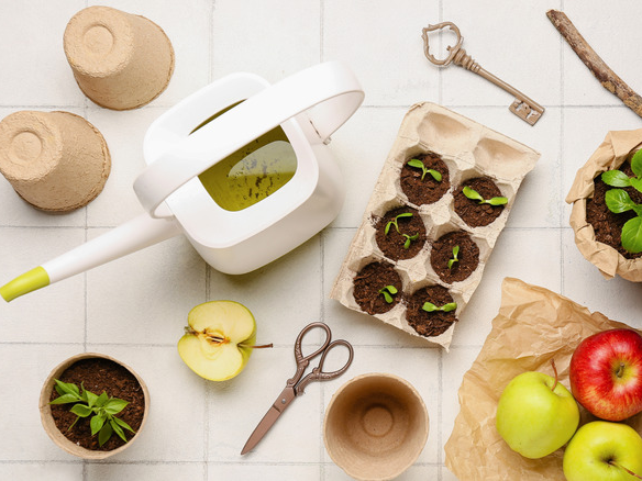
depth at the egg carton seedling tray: 78 centimetres
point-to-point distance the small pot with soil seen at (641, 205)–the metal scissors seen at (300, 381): 32 centimetres
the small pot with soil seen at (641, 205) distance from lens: 70 centimetres
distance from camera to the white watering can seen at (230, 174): 75 centimetres
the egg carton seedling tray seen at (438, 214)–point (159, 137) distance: 24 centimetres
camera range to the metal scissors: 80 centimetres
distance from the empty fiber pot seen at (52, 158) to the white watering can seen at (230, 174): 14 centimetres
